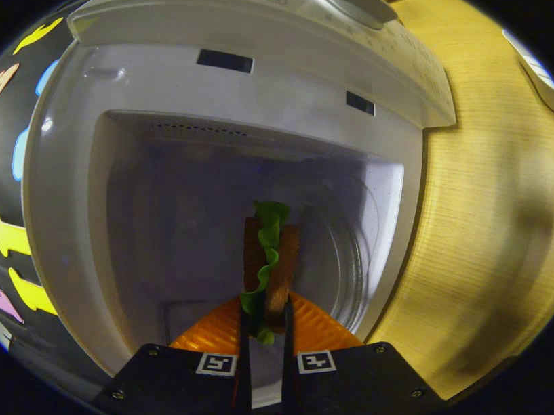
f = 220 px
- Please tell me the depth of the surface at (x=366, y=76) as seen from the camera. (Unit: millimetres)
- 85 millimetres
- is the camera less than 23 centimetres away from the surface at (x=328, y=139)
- Yep
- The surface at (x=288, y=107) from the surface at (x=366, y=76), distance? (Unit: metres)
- 0.049 metres
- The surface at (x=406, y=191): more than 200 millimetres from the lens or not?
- Nope
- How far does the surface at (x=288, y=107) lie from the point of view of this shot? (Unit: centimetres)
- 8.5 centimetres
